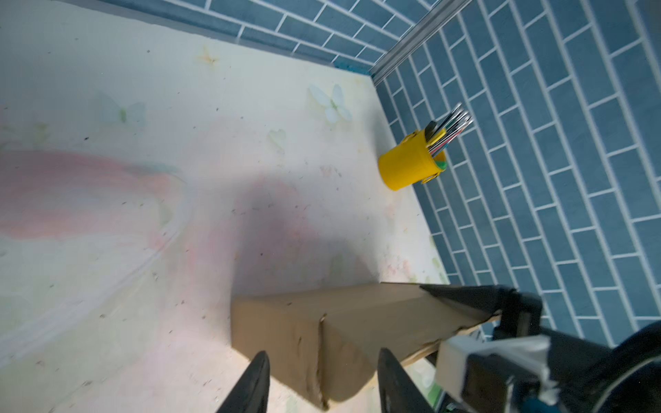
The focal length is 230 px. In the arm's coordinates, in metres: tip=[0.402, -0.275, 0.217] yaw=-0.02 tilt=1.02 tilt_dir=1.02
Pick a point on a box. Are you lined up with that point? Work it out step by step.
Box: pixel (357, 322)
Spot straight below the gripper: (193, 336)
Offset right in the image ≈ 0.059 m
Offset up in the image ≈ 0.012 m
Image right, in the arm's axes = (cos(yaw), sin(yaw)) = (cos(-0.02), sin(-0.02)) = (1.000, -0.020)
Image up, in the arm's axes = (-sin(yaw), cos(yaw)) = (0.020, 1.000)
Move = offset right × image right + offset up × image up = 0.059 × (1.000, -0.020) + 0.012 × (0.020, 1.000) = (0.059, 0.011) m
Goal = tip + move = (0.402, -0.275) + (0.059, 0.011) = (0.461, -0.264) m
Length of the move = √(0.059² + 0.011²) = 0.060 m
Lined up (within 0.02 m)? 0.060 ≥ 0.02, so no
